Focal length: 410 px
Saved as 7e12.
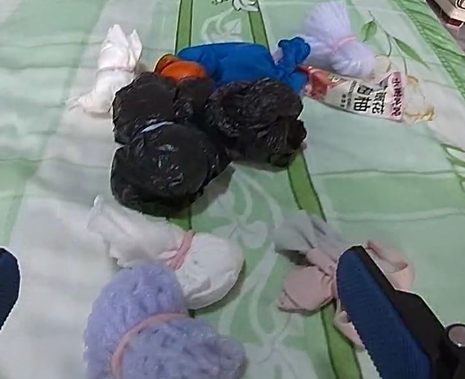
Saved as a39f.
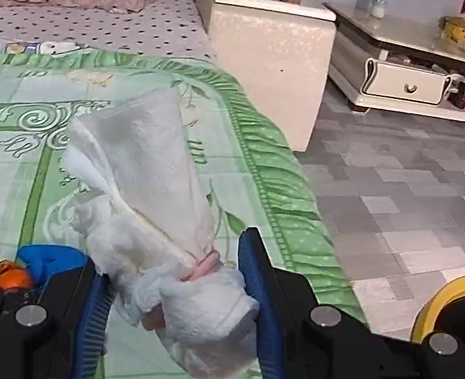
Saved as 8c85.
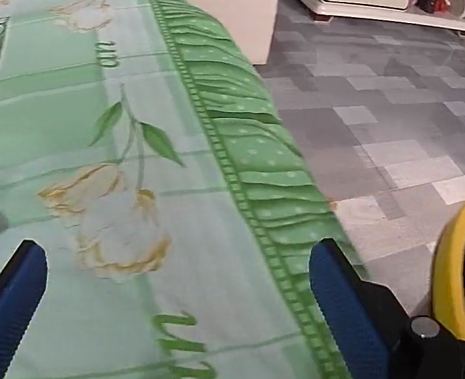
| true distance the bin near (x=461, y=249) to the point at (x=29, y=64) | 18.6 inches |
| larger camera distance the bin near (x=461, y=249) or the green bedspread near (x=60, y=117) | the green bedspread |
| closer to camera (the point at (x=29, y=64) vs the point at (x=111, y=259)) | the point at (x=111, y=259) |
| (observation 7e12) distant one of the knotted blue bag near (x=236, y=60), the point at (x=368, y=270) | the knotted blue bag near (x=236, y=60) |
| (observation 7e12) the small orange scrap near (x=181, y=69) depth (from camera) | 12.7 inches |
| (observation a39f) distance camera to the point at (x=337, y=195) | 58.9 inches |
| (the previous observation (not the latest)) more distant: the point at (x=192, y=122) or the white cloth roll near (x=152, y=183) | the point at (x=192, y=122) |
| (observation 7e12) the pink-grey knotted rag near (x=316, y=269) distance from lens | 8.3 inches |
